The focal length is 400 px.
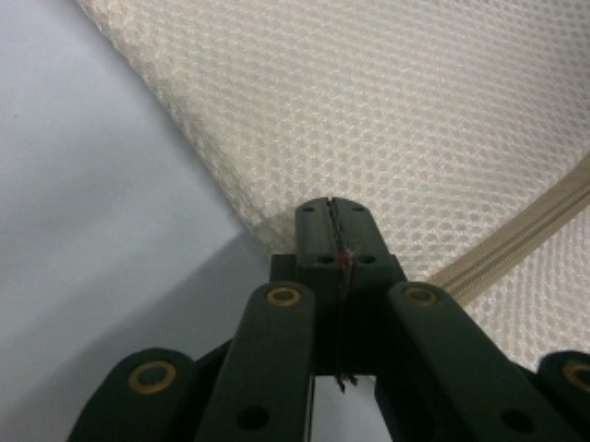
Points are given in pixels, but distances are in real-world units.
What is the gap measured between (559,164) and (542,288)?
0.045 metres

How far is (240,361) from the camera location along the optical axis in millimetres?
55

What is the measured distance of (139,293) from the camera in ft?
0.327

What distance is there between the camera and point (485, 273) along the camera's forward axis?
11.3 centimetres

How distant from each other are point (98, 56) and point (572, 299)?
0.161 m

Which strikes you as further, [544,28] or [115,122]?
[544,28]

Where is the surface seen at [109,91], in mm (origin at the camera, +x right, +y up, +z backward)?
(-52, 36, -111)

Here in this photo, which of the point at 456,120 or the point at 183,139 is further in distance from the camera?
the point at 456,120

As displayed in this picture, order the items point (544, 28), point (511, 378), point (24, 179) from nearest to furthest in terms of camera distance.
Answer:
point (511, 378)
point (24, 179)
point (544, 28)

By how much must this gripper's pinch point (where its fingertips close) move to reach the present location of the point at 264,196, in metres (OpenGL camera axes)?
(-0.017, 0.009, 0.000)

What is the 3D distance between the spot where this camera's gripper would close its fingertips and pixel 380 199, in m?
0.021

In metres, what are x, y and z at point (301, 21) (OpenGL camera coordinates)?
(0.002, 0.065, -0.129)

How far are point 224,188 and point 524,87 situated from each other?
11.7 centimetres

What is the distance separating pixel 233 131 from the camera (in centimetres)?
11.5

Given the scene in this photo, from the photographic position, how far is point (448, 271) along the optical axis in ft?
0.350

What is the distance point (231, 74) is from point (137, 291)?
0.068m

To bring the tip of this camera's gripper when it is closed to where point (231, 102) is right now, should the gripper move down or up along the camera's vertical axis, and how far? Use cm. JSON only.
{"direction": "up", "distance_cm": 3.7}

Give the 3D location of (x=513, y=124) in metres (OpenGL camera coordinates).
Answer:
(0.076, 0.034, -0.139)

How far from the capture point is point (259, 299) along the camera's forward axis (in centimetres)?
6.9

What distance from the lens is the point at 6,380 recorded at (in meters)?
0.088

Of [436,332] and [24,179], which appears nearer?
[436,332]

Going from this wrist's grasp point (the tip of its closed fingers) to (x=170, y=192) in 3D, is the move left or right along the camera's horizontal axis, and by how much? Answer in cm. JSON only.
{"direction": "left", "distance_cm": 4.2}

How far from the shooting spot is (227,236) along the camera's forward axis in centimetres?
10.8

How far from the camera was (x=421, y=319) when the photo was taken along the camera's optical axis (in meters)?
0.064

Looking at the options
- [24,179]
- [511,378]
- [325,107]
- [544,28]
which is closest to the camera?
[511,378]

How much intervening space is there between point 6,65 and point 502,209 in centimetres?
15.0
